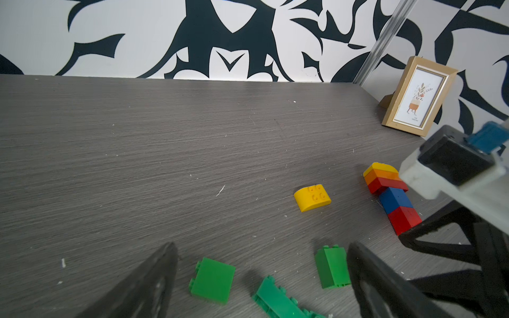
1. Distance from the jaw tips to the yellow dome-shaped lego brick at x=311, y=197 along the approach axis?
17.9 centimeters
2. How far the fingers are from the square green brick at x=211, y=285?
12.9 centimeters
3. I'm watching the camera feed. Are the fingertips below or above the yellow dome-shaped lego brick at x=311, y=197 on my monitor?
Below
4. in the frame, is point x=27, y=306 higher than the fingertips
No
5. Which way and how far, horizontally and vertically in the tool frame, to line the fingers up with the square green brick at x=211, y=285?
Left 5.0 centimeters / down 11.1 centimeters
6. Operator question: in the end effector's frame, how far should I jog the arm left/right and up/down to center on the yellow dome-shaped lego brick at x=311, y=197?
Right 9.0 centimeters / down 11.3 centimeters
